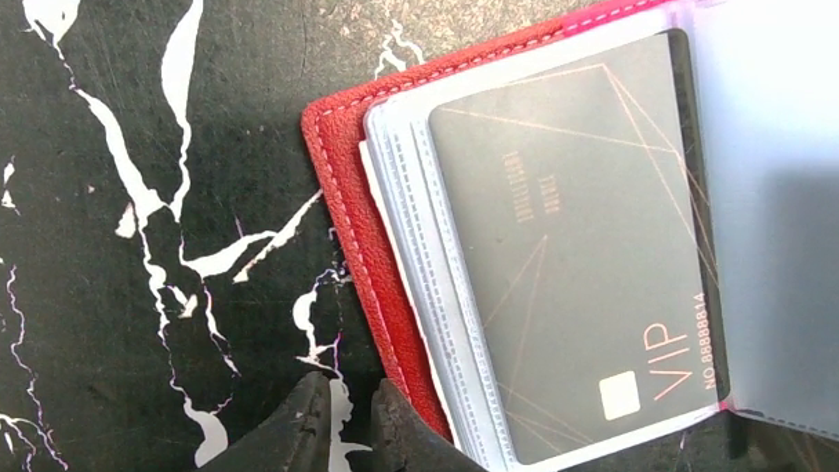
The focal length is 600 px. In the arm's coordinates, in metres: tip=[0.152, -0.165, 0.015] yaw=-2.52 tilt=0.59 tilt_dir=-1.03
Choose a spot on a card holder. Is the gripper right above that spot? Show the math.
Card holder: pixel (788, 203)
Where the gripper would land: (347, 387)
Error right in the image ~ 0.090 m
Error up in the image ~ 0.048 m
Image right, in the arm's axes = (cos(yaw), sin(yaw)) = (cos(-2.52), sin(-2.52)) = (-0.813, -0.582)
Image up, in the arm's axes = (-sin(yaw), cos(yaw)) = (0.582, -0.813)
Move = error right * image right + error up * image up = 0.090 * (-0.813, -0.582) + 0.048 * (0.582, -0.813) = (-0.045, -0.091) m
New position = tip + move = (0.152, -0.165) + (-0.045, -0.091) = (0.107, -0.256) m
Distance to move = sqrt((-0.045)**2 + (-0.091)**2) = 0.102 m
Lined up (within 0.02 m)? 0.102 >= 0.02, so no
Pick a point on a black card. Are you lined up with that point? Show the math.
Black card: pixel (569, 162)
Where the gripper would land: (347, 387)
Error right in the image ~ 0.045 m
Error up in the image ~ 0.055 m
Image right, in the arm's axes = (cos(yaw), sin(yaw)) = (cos(-2.52), sin(-2.52)) = (-0.813, -0.582)
Image up, in the arm's axes = (-sin(yaw), cos(yaw)) = (0.582, -0.813)
Move = error right * image right + error up * image up = 0.045 * (-0.813, -0.582) + 0.055 * (0.582, -0.813) = (-0.005, -0.071) m
New position = tip + move = (0.152, -0.165) + (-0.005, -0.071) = (0.147, -0.236) m
Distance to move = sqrt((-0.005)**2 + (-0.071)**2) = 0.071 m
Lined up (within 0.02 m)? 0.071 >= 0.02, so no
